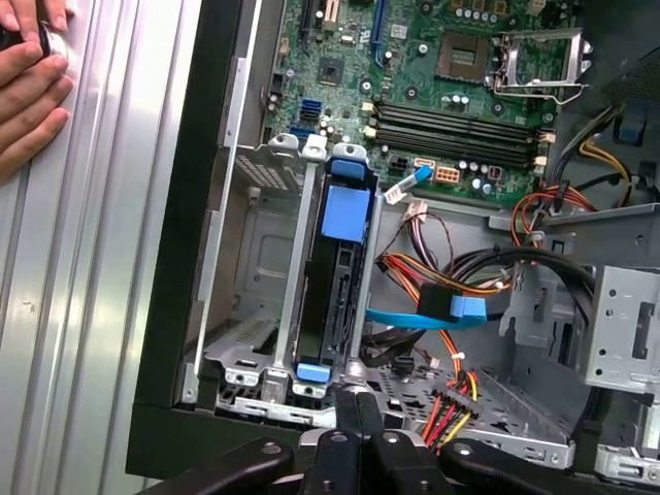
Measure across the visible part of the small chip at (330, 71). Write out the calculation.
Physical size ≈ 2.3 cm
Edge pixels: (328, 83), (333, 58)
Size in pixels = sqrt((333 - 328)^2 + (83 - 58)^2) = 25 px
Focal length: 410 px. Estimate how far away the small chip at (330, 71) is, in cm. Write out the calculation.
Depth = focal length * physical size / size in pixels = 410 * 2.3 / 25 = 37.7 cm
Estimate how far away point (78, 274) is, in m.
0.378
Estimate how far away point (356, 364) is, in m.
0.300
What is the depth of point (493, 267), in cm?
35.1
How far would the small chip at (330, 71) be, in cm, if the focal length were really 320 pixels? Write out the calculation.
Depth = focal length * physical size / size in pixels = 320 * 2.3 / 25 = 29.4 cm
